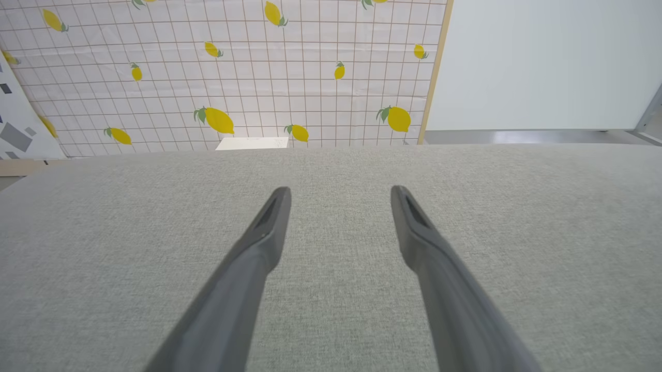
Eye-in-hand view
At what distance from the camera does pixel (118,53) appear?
68.8 cm

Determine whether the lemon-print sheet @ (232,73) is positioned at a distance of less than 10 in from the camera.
no

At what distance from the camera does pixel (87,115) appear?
78.2 cm

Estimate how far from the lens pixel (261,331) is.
14.6 cm

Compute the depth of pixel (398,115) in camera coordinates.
83.9 cm

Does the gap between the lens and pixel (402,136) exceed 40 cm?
yes

